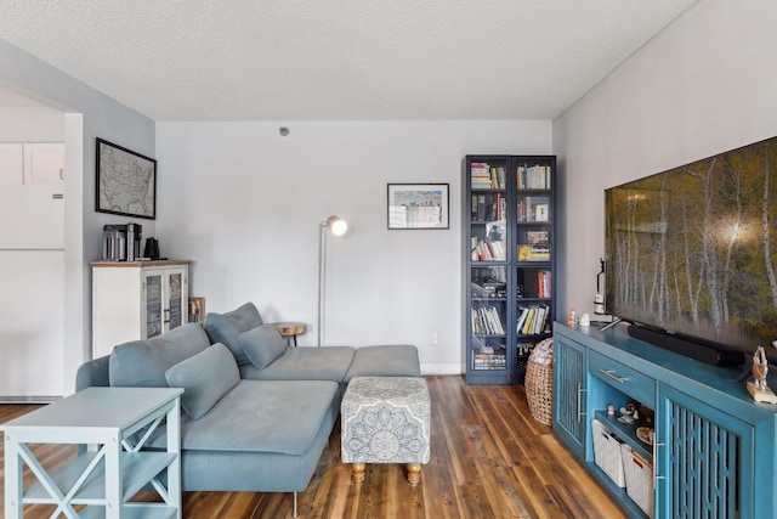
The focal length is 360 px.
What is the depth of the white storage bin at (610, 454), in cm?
189.3
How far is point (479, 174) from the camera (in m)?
3.49
